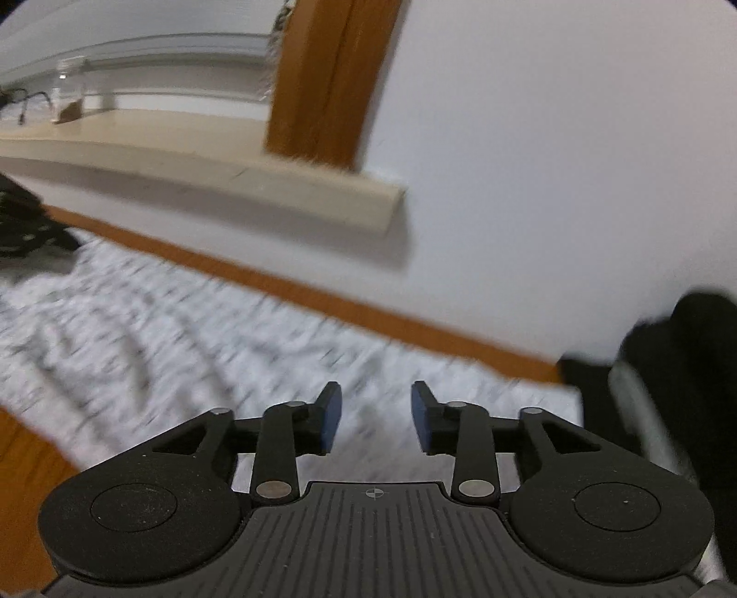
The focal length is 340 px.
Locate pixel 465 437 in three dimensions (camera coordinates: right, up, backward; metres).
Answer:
(0.021, -0.032, -0.078)

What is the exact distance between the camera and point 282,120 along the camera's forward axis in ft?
0.720

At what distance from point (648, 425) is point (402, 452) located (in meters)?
0.223

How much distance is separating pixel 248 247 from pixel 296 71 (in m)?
0.161

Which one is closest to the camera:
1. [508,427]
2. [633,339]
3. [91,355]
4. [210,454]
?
[210,454]

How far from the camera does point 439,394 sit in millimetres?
238

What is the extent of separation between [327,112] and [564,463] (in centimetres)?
23.8

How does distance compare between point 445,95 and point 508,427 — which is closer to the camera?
point 508,427

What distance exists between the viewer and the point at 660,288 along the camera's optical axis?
0.258m

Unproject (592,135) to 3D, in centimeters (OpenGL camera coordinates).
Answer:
(16.1, 12.7, -20.0)

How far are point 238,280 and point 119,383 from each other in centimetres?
14.4

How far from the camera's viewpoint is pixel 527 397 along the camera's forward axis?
253 mm

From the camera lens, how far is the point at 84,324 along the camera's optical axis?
0.600 feet

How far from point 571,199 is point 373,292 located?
18.7cm

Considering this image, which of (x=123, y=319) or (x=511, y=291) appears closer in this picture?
(x=123, y=319)

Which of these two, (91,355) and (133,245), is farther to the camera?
(133,245)

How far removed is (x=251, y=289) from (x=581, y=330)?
0.310m

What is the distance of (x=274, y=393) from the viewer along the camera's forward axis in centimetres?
20.1

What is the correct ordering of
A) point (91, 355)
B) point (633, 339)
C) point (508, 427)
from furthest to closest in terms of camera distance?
point (633, 339)
point (91, 355)
point (508, 427)

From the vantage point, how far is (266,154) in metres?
0.227

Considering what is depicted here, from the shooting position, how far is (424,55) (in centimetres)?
19.0

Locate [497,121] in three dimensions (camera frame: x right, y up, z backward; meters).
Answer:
(0.085, 0.130, -0.210)

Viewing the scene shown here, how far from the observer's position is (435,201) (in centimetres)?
25.3
